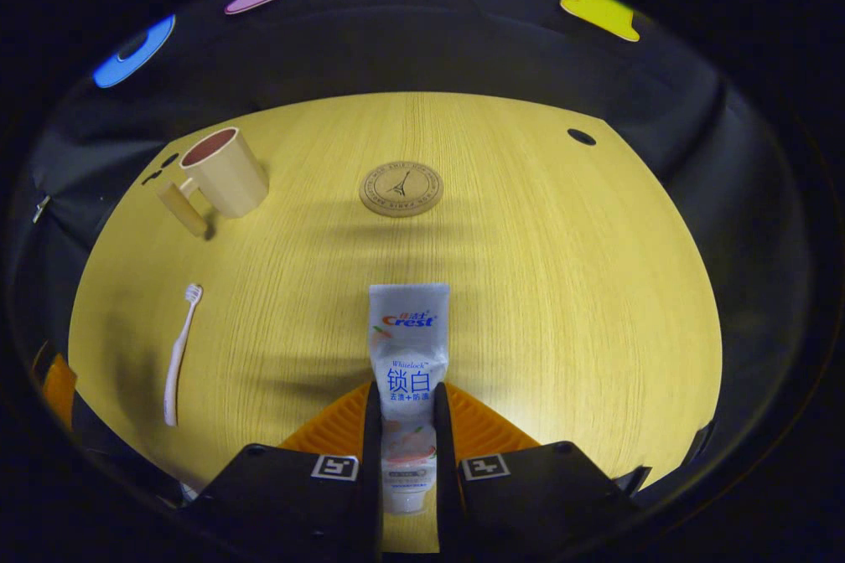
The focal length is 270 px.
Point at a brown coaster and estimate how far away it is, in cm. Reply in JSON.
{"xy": [401, 186], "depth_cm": 28.0}
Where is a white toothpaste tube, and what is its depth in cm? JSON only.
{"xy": [409, 307], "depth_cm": 12.8}
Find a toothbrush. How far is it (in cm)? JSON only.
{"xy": [193, 292], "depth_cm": 21.7}
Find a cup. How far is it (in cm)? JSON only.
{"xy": [220, 165], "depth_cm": 20.4}
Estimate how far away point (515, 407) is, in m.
0.17
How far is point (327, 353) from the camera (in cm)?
19.6
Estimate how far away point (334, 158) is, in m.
0.32
